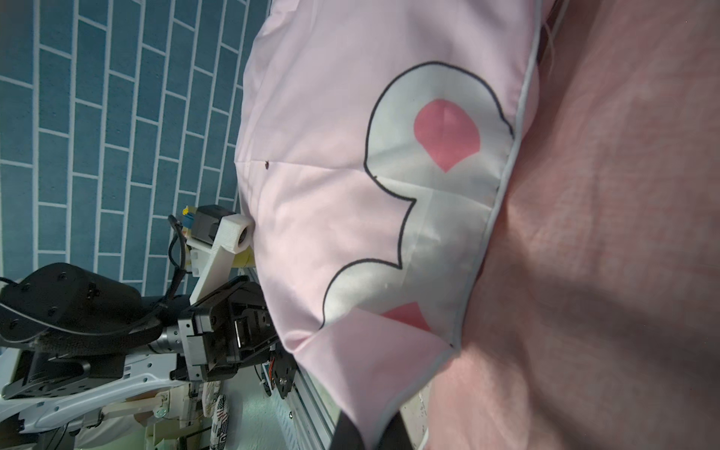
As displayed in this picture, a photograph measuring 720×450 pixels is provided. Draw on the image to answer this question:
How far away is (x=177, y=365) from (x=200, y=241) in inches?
8.20

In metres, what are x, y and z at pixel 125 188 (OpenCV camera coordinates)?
(-0.491, -0.082, 0.526)

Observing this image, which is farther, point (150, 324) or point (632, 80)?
point (150, 324)

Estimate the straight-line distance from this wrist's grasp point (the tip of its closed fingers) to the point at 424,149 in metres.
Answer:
0.084

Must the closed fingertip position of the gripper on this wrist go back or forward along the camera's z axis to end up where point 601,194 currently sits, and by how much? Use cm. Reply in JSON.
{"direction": "back", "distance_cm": 2.0}

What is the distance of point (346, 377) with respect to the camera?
0.290 ft

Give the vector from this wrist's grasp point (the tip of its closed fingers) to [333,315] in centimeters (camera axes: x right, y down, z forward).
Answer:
(-1.5, -1.0, 3.3)

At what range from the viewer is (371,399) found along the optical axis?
0.253 ft

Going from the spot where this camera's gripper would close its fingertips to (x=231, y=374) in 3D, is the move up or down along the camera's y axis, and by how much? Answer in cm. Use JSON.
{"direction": "down", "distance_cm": 8.9}

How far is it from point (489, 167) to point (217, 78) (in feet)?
2.116

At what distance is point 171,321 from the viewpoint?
0.245 meters

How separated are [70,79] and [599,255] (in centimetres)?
72.6

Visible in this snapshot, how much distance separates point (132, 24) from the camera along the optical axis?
0.455 meters

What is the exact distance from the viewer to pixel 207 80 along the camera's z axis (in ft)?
1.768

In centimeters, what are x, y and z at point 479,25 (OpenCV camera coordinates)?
(4.1, -6.6, 8.8)

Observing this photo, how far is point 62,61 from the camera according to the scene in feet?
1.405

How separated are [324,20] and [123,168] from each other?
0.595 metres

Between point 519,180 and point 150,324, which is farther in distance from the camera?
point 150,324

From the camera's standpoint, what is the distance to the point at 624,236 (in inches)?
2.79

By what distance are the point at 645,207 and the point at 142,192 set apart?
0.729 m

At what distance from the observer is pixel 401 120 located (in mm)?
103

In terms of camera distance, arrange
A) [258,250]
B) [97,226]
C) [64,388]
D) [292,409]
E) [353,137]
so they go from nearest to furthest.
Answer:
[353,137] → [258,250] → [64,388] → [292,409] → [97,226]

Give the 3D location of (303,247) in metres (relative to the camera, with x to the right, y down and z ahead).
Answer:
(-0.032, 0.009, 0.143)

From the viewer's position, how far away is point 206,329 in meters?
0.220

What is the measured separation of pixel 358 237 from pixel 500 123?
0.229ft

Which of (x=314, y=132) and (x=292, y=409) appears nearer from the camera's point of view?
(x=314, y=132)

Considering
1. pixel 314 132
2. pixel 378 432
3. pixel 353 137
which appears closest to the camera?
pixel 378 432
